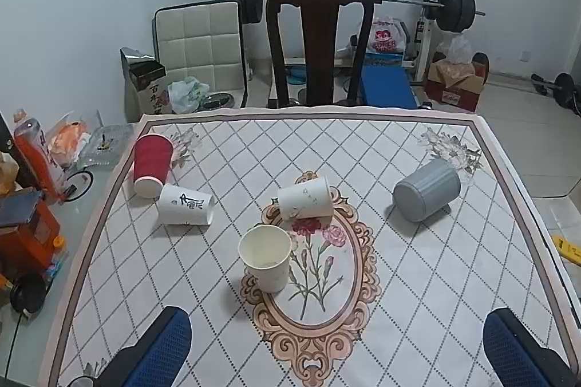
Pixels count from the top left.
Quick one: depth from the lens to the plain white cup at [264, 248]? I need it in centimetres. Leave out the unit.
49.8
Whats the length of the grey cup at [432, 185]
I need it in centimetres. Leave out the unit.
12.7
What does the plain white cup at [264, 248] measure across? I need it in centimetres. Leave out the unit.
6.9
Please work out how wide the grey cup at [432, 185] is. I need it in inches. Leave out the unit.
3.1
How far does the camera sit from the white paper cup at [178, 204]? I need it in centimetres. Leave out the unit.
55.8
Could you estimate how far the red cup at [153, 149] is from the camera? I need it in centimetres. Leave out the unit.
63.5
